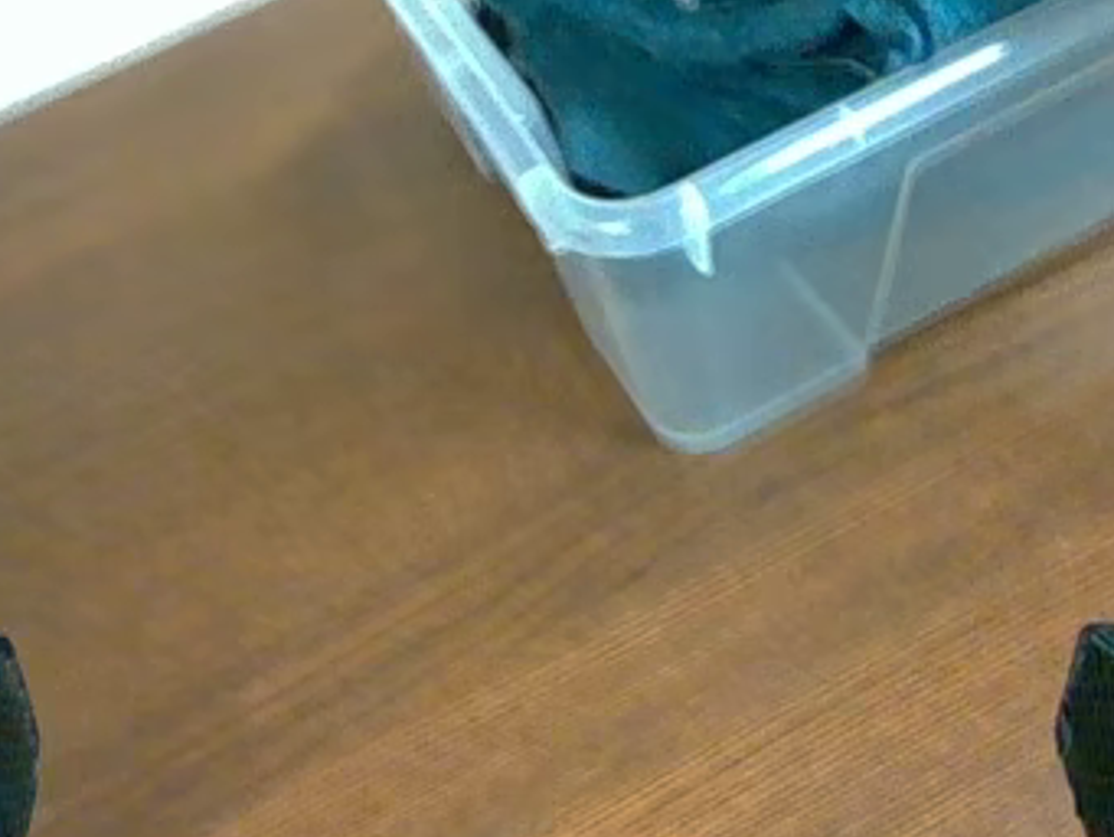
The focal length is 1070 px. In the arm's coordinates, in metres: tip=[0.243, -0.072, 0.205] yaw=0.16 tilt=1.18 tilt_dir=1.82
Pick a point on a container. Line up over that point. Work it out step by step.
Container: pixel (743, 276)
Spot straight below the gripper: below the image
Error right in the image ≈ 0.025 m
Error up in the image ≈ 0.154 m
Image right, in the arm's axes = (cos(yaw), sin(yaw)) = (cos(0.16), sin(0.16)) = (0.987, 0.159)
Image up, in the arm's axes = (-sin(yaw), cos(yaw)) = (-0.159, 0.987)
Move = error right × image right + error up × image up = 0.025 × (0.987, 0.159) + 0.154 × (-0.159, 0.987) = (0.000, 0.156) m
New position = tip + move = (0.243, -0.072) + (0.000, 0.156) = (0.243, 0.084) m
Length of the move = √(0.000² + 0.156²) = 0.156 m
Lined up to begin with (within 0.02 m)? 0.156 ≥ 0.02, so no
